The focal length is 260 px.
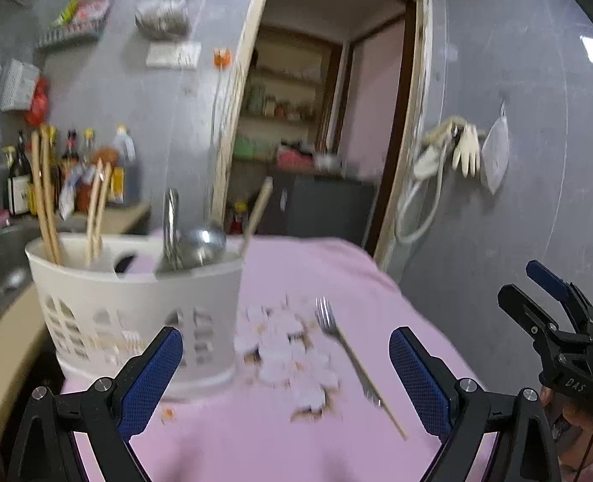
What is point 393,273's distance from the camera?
1.138 m

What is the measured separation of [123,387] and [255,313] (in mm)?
281

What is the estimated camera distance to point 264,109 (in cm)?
193.6

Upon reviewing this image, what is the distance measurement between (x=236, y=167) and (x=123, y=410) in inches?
85.50

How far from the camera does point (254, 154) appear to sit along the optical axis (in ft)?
6.445

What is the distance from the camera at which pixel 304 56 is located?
1.885 m

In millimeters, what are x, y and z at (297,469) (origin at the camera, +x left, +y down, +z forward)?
(-4, 174, 140)

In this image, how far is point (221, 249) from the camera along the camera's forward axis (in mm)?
208

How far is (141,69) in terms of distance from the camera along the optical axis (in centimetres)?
58.2

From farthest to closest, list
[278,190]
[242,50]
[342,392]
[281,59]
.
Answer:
[281,59] > [278,190] > [242,50] > [342,392]

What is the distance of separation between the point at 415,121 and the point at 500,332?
2.852ft

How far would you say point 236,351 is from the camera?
26.0cm

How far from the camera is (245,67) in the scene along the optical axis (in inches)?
27.61

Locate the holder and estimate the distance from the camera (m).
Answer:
(134, 305), 0.140 m

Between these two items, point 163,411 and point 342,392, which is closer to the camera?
point 163,411

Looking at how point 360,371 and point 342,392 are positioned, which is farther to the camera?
point 360,371

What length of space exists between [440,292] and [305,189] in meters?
0.789

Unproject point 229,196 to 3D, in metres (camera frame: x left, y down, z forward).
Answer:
(0.562, -0.381, 2.110)
